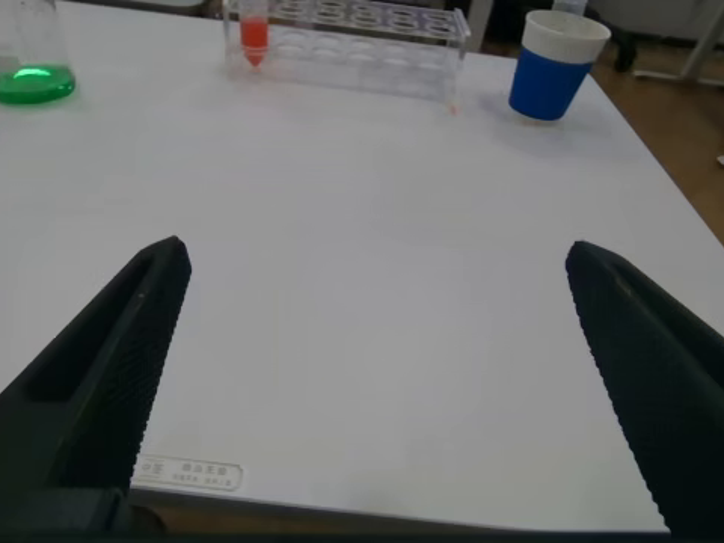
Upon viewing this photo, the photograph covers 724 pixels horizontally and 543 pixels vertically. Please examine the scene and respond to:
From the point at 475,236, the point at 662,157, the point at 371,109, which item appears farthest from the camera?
the point at 662,157

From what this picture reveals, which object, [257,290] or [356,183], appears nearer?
[257,290]

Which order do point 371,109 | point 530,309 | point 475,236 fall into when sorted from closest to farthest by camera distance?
point 530,309
point 475,236
point 371,109

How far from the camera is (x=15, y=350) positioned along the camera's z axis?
0.806ft

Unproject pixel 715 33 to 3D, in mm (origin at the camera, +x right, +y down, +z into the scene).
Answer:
(1820, -1223, 2588)

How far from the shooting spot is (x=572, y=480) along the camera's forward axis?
0.239m

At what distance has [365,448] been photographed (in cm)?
23.6

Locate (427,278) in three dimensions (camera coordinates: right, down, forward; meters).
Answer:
(0.043, 0.005, 0.327)

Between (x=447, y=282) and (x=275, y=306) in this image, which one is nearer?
(x=275, y=306)

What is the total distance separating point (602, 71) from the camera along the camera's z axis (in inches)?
109.08

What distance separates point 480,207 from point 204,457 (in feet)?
0.907

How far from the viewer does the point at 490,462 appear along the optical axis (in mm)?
240

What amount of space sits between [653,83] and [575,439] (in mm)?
3108

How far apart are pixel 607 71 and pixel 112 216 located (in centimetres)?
308.6

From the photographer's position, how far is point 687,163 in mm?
2086

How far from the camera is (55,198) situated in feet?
1.099

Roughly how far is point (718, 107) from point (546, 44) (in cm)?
279.3

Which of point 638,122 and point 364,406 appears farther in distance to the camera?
point 638,122

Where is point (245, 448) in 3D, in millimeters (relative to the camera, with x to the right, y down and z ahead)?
(-55, 83, 227)

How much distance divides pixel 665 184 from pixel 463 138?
0.187 metres

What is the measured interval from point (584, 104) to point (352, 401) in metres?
0.475

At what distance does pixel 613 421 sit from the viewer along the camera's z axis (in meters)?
0.266

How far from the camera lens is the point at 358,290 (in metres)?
0.312
